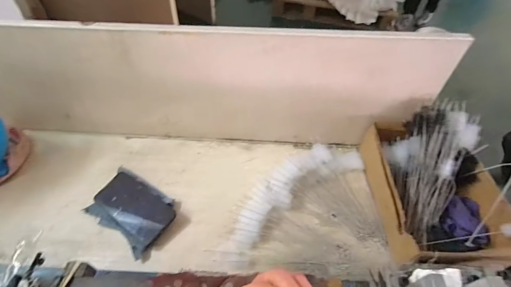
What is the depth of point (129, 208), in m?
0.53
